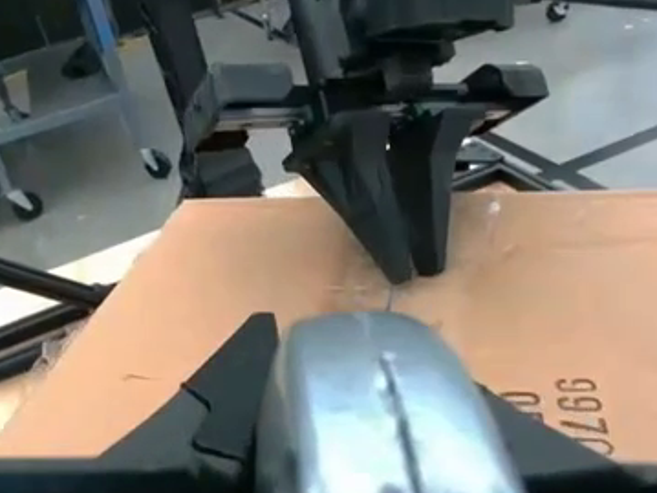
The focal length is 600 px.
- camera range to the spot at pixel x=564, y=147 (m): 2.3
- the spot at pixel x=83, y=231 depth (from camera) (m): 2.2
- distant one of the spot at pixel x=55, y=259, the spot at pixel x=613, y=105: spot at pixel x=613, y=105
